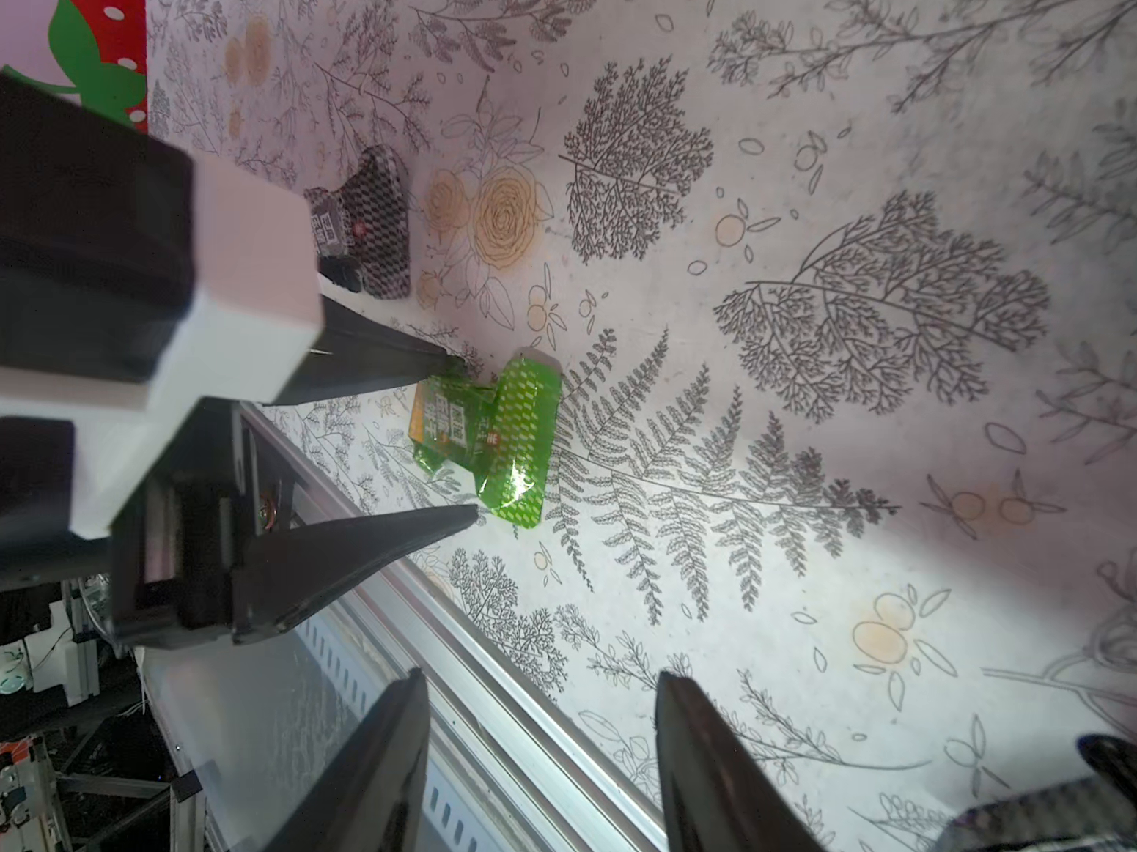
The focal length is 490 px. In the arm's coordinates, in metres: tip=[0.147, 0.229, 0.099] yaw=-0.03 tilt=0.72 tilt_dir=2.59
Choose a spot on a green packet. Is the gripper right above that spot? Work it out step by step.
Green packet: at (489, 428)
Spot straight below the gripper: (708, 556)
Gap right in the picture: about -0.090 m
Gap up in the picture: about 0.036 m
Picture right, in the arm's axes = (cos(yaw), sin(yaw)) = (cos(-0.03), sin(-0.03)) = (1.000, -0.030)
Picture up, in the arm's axes = (-sin(yaw), cos(yaw)) = (0.030, 1.000)
Move = gap right * picture right + gap up * picture up = -0.090 * (1.000, -0.030) + 0.036 * (0.030, 1.000) = (-0.089, 0.039) m
Target = tip + move = (0.147, 0.229) + (-0.089, 0.039) = (0.058, 0.268) m
Length of the move = sqrt((-0.089)^2 + 0.039^2) = 0.097 m
Lined up (within 0.02 m)? 0.097 >= 0.02, so no
